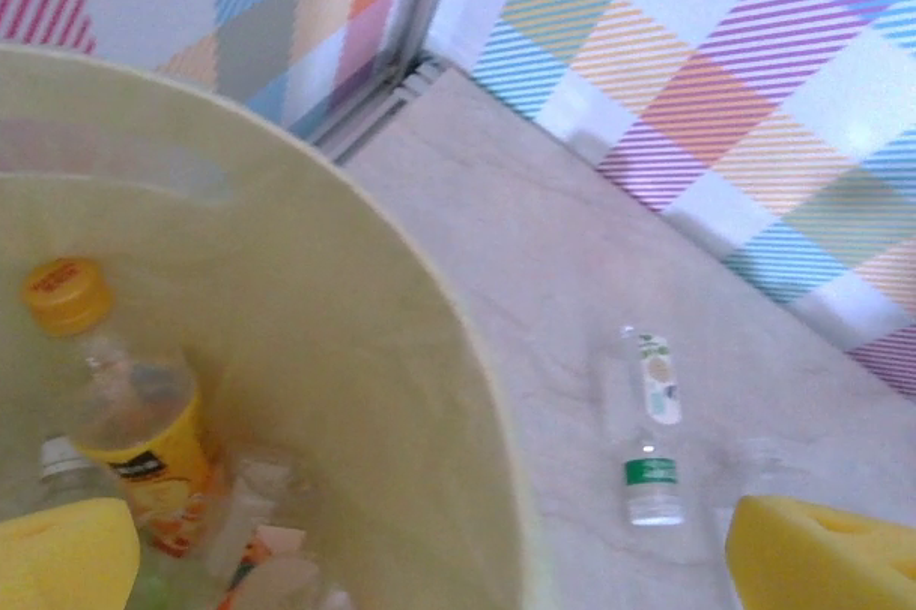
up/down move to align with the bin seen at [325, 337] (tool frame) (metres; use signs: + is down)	0.038
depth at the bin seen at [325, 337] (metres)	0.226
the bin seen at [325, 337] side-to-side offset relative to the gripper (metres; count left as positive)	0.039
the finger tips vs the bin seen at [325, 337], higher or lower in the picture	lower
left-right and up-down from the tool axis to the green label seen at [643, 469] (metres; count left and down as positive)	-0.171, 0.247
